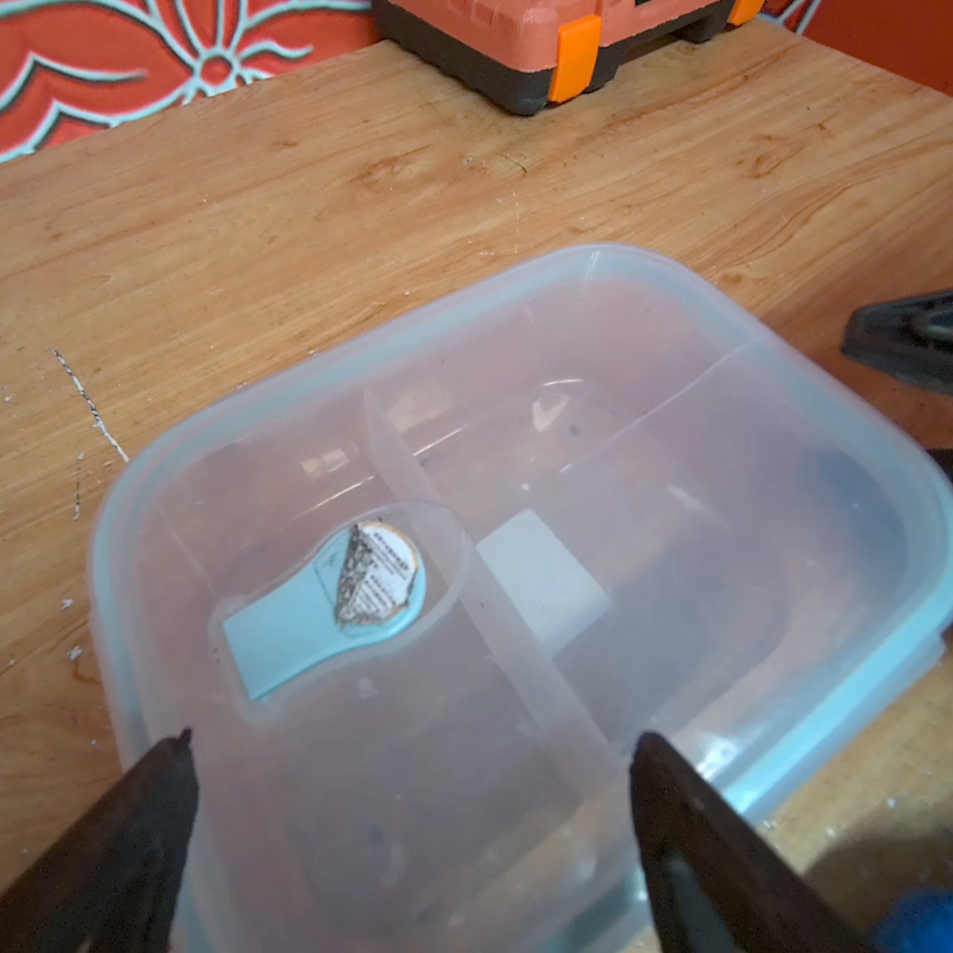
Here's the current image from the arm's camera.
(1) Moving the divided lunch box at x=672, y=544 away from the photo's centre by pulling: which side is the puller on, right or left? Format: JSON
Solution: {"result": "right"}
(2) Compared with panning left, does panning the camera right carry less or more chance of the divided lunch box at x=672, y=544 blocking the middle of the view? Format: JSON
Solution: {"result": "more"}
